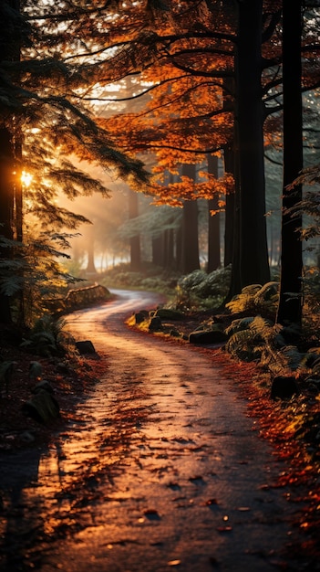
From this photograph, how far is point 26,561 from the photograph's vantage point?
375 centimetres

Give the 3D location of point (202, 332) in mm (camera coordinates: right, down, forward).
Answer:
(1157, 1243, 14531)

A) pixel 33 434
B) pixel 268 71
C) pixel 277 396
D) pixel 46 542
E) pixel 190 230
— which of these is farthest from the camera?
pixel 190 230

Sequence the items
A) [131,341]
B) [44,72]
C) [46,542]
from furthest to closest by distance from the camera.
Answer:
[131,341], [44,72], [46,542]

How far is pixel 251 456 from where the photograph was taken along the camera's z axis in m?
5.78

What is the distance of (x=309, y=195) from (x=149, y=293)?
28.9m

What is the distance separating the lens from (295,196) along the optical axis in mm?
10094

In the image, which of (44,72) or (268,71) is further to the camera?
(268,71)

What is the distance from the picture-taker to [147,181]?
1230 centimetres

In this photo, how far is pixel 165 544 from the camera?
3963 millimetres

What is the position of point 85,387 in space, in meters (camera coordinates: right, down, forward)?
(-1.29, 1.75, 9.27)

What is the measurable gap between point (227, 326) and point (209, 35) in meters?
7.61

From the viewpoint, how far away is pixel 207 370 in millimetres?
10812

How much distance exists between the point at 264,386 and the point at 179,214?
30.9m

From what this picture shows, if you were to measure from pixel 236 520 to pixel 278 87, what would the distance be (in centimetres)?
2717

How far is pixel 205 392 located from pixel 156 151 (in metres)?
10.7

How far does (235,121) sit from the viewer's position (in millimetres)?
15992

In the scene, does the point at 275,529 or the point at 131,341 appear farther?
the point at 131,341

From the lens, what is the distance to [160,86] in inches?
675

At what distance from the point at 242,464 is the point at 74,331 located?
13.2 metres

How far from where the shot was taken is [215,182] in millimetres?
18922

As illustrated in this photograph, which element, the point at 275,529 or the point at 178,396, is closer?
the point at 275,529

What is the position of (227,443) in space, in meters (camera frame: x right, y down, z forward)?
(0.78, 1.81, 6.19)
